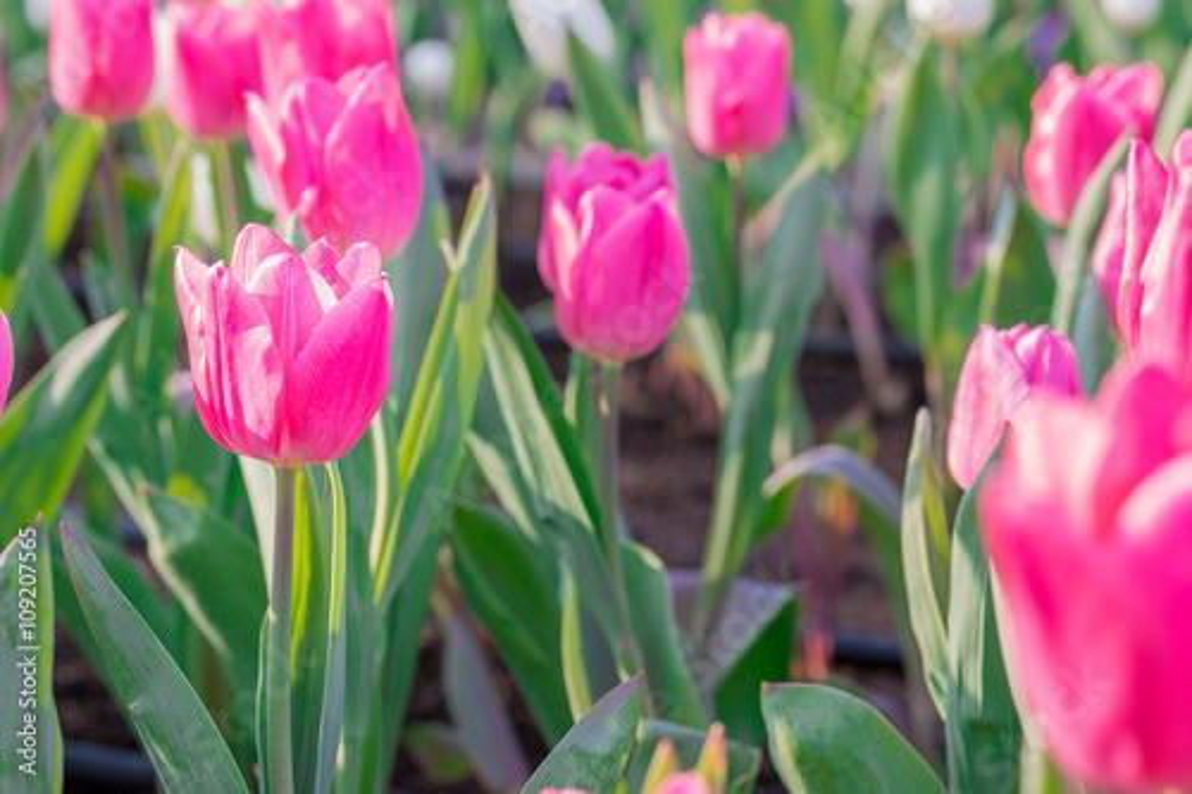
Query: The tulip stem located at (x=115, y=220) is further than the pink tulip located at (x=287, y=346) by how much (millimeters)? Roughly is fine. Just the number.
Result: 269
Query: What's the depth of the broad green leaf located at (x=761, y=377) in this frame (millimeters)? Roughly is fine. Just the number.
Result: 823
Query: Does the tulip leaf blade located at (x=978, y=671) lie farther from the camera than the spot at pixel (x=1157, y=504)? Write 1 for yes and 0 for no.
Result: 1
